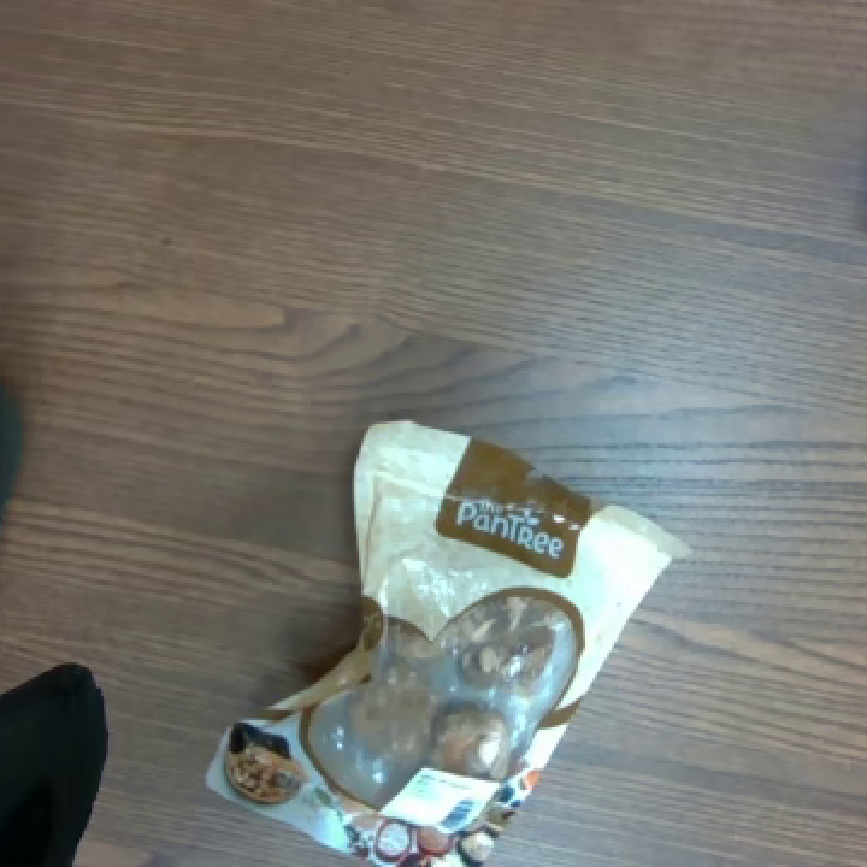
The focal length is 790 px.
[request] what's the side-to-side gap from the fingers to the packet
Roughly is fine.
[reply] 5 centimeters to the left to line up with the packet.
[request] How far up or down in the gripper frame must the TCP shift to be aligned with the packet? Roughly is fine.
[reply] 20 centimeters down.
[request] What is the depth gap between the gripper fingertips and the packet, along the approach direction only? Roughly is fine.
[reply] 17 centimeters.
